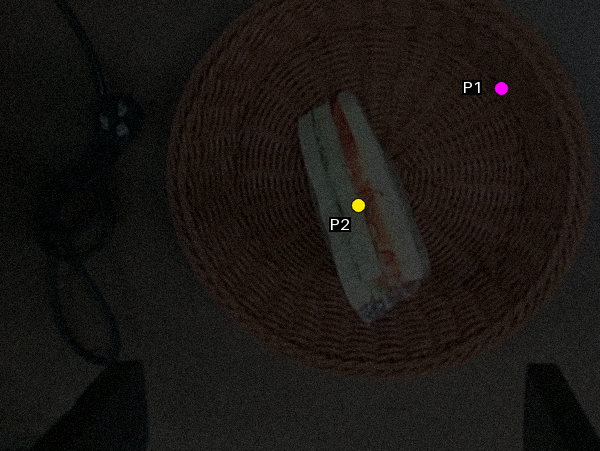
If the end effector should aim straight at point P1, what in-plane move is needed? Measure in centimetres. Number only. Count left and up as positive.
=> (-9.6, 5.6)
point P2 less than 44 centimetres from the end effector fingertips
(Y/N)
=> Y
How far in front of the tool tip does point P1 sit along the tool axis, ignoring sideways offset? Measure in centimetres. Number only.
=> 31.8
